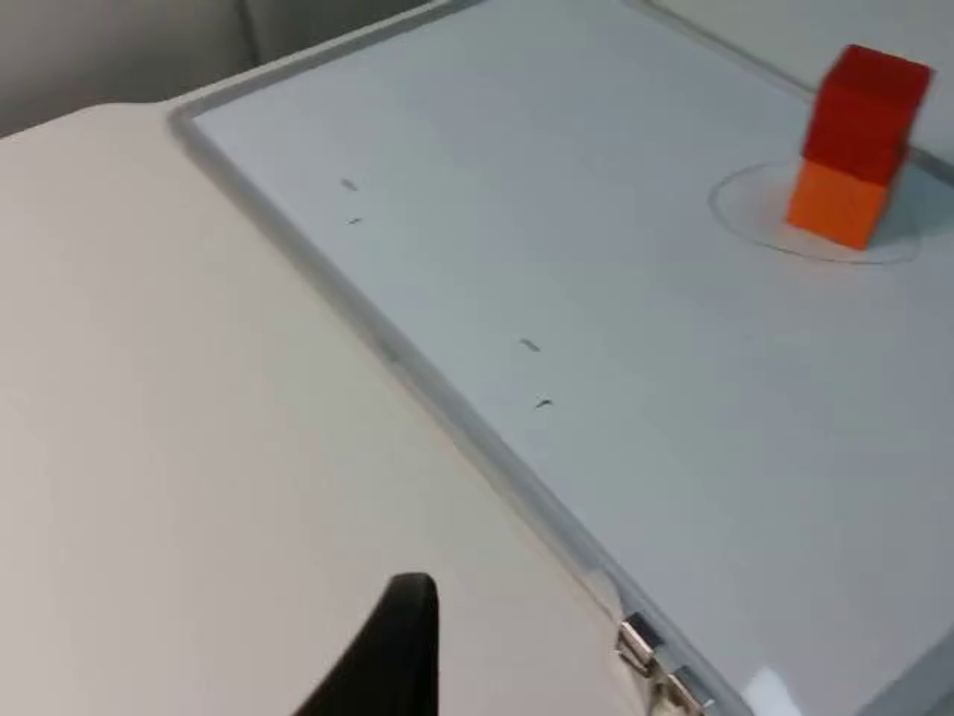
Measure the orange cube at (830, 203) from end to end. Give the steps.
True span ≈ 5.1 cm
Edge pixels: (794, 190), (877, 220)
Span in the image = √((877 - 794)² + (220 - 190)²) = 88 px
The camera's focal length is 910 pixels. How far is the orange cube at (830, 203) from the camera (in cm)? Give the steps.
Distance = focal length · true span / span in the image = 910 · 5.1 / 88 = 52.7 cm
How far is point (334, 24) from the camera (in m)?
0.843
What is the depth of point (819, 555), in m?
0.433
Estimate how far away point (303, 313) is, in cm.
55.5
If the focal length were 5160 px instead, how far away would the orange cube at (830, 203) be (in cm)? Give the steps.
Distance = focal length · true span / span in the image = 5160 · 5.1 / 88 = 299.0 cm
